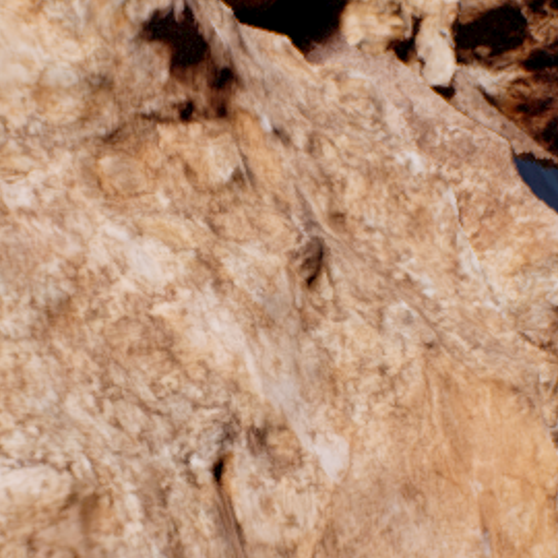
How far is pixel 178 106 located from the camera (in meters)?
21.2

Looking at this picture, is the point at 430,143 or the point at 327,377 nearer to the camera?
the point at 327,377

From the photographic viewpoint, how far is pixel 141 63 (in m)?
20.4

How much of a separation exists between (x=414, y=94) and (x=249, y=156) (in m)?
19.3

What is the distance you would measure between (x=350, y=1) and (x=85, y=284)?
1267 inches

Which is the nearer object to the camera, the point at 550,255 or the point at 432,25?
the point at 550,255

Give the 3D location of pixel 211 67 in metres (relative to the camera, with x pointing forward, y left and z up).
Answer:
(22.64, 2.28, 6.85)

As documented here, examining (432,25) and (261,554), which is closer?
(261,554)

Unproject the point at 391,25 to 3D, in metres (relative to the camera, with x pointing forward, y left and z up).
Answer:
(41.67, -6.57, 14.77)

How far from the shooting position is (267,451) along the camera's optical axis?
16.6 m

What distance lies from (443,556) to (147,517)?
10350 millimetres

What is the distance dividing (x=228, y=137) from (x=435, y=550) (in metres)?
14.5

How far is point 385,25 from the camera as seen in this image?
4162cm

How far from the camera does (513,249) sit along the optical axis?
38390 mm

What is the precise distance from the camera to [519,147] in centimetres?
6222

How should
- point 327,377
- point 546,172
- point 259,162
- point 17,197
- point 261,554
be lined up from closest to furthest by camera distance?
1. point 261,554
2. point 17,197
3. point 327,377
4. point 259,162
5. point 546,172

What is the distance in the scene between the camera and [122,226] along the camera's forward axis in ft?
59.7

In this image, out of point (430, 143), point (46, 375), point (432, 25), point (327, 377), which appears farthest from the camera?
point (432, 25)

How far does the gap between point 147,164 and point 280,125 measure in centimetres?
744

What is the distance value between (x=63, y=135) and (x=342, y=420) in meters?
11.2

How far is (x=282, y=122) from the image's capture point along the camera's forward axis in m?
26.3

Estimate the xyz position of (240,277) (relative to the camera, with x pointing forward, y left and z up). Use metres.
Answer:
(19.07, 1.13, -0.05)

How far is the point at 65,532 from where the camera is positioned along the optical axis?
11.3 metres
